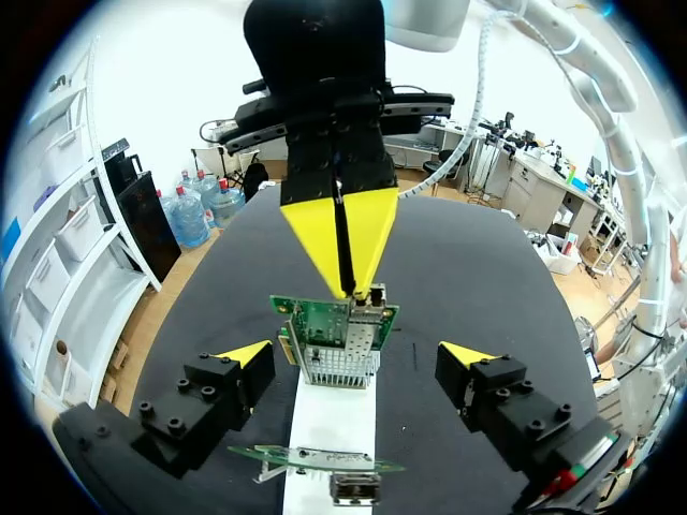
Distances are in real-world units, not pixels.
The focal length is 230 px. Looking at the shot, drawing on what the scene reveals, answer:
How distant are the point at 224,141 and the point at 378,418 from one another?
0.268 metres

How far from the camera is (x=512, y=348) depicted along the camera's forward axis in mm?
242

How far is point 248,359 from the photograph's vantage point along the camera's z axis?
0.080 metres

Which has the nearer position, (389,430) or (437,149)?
(389,430)

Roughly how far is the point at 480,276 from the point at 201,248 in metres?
1.779

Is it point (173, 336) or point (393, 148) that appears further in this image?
point (393, 148)

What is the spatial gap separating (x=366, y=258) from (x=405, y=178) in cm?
267.3

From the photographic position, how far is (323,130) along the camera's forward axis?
108mm

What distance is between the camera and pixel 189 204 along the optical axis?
4.107ft

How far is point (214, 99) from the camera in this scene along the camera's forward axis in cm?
163.0

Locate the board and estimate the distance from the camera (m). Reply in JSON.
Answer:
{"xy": [335, 327], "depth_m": 0.119}

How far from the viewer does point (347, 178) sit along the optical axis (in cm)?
10.0

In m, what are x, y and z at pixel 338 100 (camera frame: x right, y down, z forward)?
(-0.008, -0.088, 0.099)

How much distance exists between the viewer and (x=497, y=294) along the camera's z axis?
12.33 inches

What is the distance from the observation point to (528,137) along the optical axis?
1.279 m

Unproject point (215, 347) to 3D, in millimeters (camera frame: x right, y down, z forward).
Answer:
(-171, 104, 225)

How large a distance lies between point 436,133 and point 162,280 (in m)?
2.998

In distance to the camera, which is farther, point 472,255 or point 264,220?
point 264,220
